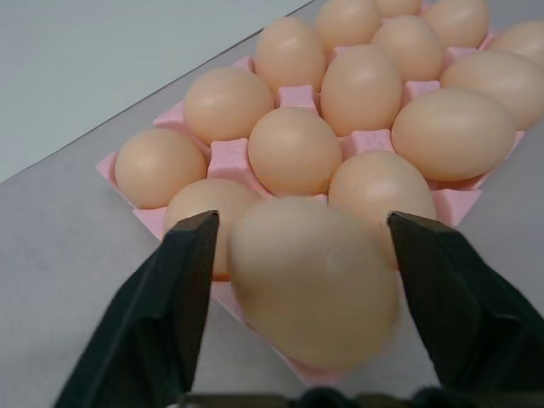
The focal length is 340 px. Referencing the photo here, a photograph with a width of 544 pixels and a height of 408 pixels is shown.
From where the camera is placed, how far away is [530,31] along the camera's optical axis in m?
0.174

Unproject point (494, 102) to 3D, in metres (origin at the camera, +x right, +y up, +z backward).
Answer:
(0.088, 0.041, -0.131)

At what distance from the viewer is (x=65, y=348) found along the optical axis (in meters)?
0.131

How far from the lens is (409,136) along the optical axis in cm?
13.4

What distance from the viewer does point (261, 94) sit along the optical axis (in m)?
0.153

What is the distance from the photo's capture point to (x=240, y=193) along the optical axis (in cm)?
12.3

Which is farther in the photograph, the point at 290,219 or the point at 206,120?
the point at 206,120

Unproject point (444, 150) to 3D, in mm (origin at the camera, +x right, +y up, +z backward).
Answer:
(65, 21, -125)

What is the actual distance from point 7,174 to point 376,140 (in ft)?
0.623

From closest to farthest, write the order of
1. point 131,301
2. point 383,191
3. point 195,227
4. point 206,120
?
point 131,301, point 195,227, point 383,191, point 206,120

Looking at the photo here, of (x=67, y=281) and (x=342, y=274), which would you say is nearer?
(x=342, y=274)

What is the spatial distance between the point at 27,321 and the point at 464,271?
0.160 meters

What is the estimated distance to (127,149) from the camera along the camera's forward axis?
0.431ft

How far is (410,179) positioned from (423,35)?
94 mm

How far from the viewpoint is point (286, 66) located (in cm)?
16.4

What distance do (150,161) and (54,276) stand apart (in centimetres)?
7.2

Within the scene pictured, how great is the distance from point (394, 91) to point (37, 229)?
179mm

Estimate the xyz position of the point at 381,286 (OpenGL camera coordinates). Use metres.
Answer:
(0.030, -0.022, -0.093)

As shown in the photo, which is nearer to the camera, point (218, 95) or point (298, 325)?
point (298, 325)

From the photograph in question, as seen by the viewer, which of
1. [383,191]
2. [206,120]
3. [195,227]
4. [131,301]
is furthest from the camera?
[206,120]

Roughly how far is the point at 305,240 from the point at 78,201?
5.17 inches

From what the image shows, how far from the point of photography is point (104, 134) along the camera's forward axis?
193 millimetres

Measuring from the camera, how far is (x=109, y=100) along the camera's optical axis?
20.9 cm
